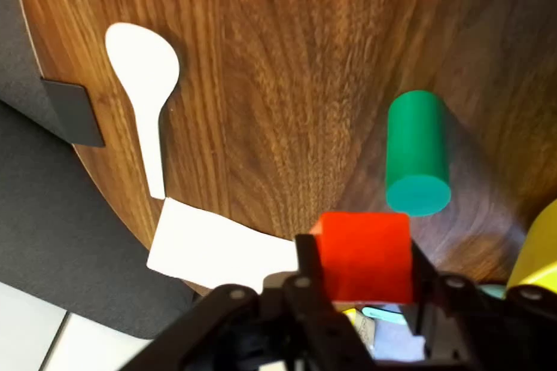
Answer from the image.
Before I do anything, I need to know how wide the green cylinder is. I need it in meters.
Answer: 0.026 m
Estimate the distance from the camera to the green cylinder. I need it in meters.
Answer: 0.193 m
